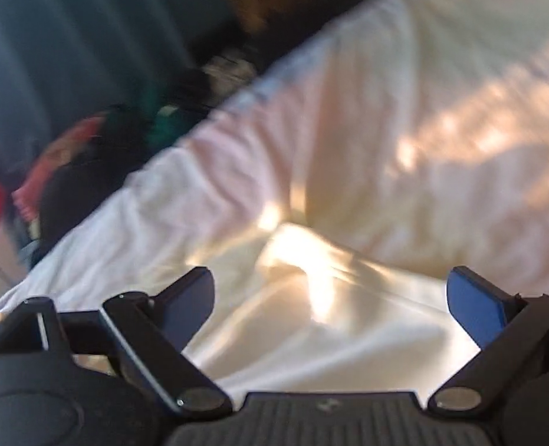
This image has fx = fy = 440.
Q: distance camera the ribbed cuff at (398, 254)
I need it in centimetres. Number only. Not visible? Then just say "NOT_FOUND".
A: NOT_FOUND
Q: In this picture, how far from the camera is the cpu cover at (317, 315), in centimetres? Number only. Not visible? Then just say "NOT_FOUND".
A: NOT_FOUND
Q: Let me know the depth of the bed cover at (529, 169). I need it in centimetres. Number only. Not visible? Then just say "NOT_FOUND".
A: 30.1
